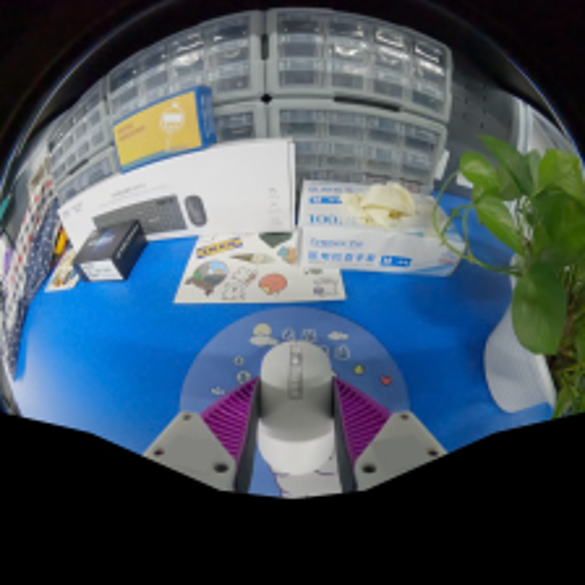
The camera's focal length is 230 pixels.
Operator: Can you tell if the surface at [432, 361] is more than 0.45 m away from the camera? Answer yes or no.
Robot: no
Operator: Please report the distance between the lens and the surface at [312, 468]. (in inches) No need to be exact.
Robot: The camera is 6 in from the surface at [312, 468].
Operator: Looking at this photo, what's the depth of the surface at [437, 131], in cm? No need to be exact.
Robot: Approximately 23 cm.
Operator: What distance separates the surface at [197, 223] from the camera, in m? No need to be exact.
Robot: Close to 0.32 m.
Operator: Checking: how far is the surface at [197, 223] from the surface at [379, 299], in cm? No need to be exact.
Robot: I'd say 28 cm.
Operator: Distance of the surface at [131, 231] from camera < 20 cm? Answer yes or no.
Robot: no
